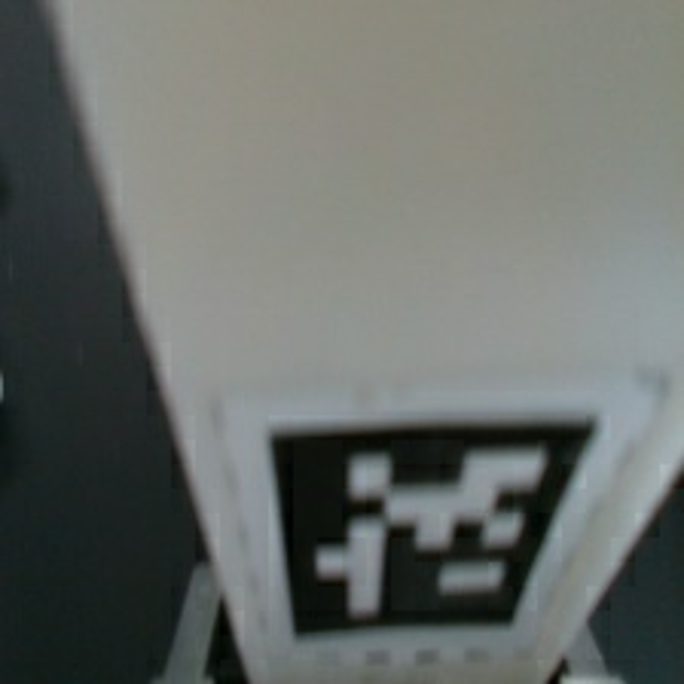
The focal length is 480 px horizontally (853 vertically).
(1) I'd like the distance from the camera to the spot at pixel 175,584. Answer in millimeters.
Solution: approximately 192 millimeters
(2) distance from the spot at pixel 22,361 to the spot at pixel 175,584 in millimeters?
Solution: approximately 83 millimeters
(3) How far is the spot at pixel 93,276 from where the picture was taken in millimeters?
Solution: approximately 203 millimeters
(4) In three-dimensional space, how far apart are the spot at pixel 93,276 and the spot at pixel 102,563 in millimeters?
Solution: approximately 66 millimeters
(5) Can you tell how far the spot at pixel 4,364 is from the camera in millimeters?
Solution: approximately 200 millimeters
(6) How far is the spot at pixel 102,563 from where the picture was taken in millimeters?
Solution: approximately 194 millimeters
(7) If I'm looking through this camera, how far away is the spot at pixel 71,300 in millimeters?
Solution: approximately 202 millimeters
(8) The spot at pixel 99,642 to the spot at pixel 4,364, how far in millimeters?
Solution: approximately 76 millimeters
